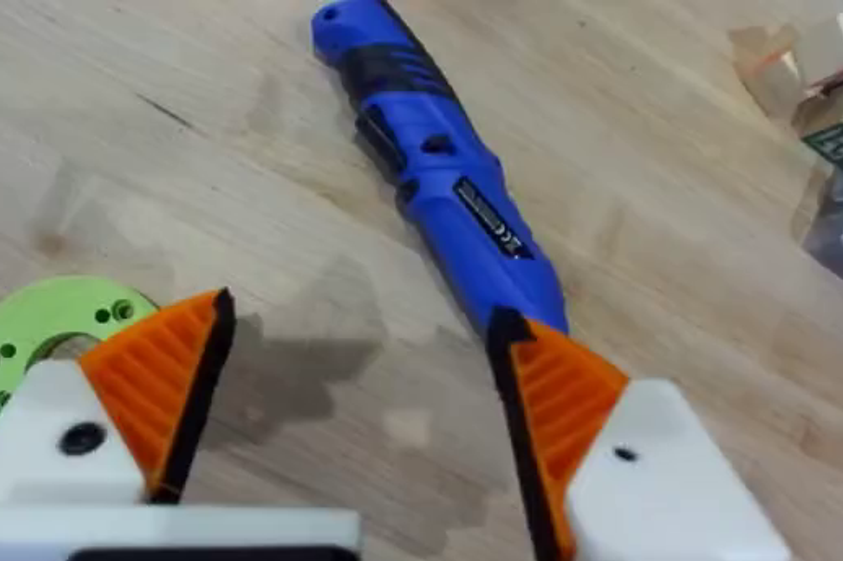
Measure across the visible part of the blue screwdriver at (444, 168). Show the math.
Physical size ≈ 4.8 cm
Edge pixels: (398, 194), (485, 146)
Size in pixels = √((485 − 398)² + (194 − 146)²) = 99 px
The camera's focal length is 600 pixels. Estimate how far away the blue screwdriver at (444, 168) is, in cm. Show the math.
Distance = focal length × physical size / size in pixels = 600 × 4.8 / 99 = 29.1 cm
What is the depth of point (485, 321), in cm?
28.5
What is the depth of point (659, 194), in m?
0.352
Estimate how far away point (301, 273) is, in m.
0.302
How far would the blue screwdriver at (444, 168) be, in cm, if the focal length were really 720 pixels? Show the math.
Distance = focal length × physical size / size in pixels = 720 × 4.8 / 99 = 34.9 cm
